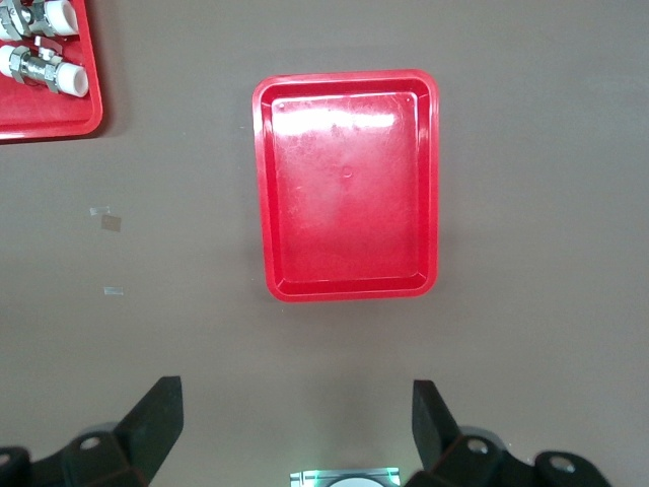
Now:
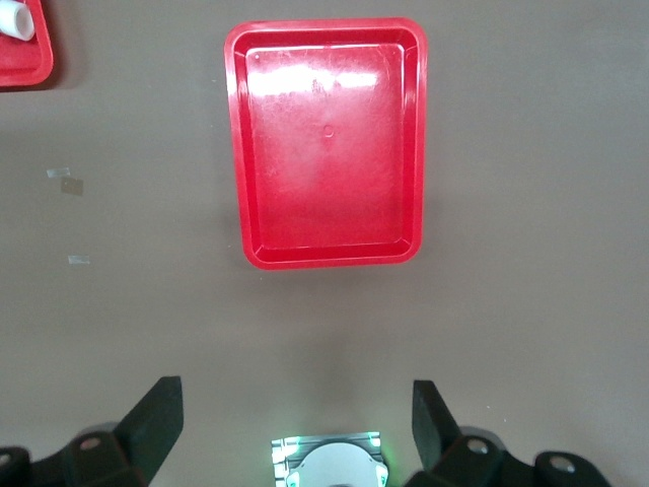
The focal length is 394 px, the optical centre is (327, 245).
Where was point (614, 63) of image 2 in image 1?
[619, 105]
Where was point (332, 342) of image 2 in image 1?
[350, 374]
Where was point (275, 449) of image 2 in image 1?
[294, 483]
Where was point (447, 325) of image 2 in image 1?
[465, 358]
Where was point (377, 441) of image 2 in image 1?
[396, 478]
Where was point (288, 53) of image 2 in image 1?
[310, 102]
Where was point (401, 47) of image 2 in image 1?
[414, 95]
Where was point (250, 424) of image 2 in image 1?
[270, 456]
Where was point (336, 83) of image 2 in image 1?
[354, 128]
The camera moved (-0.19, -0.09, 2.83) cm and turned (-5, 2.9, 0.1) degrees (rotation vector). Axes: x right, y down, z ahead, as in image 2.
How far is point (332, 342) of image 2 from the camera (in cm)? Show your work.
In image 1: (350, 374)
Lens distortion: small
Corrected for the turn = (350, 374) rotated by (5, -2.9, -0.1) degrees = (330, 337)
Shift in y = 337 - 342 = -5 px, too small to triangulate
Depth by eye ~ 65.3 cm
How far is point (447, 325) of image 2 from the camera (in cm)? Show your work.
In image 1: (465, 358)
Lens distortion: small
Corrected for the turn = (465, 358) rotated by (5, -2.9, -0.1) degrees = (441, 320)
Shift in x = 441 - 447 = -6 px, too small to triangulate
Depth by eye ~ 65.4 cm
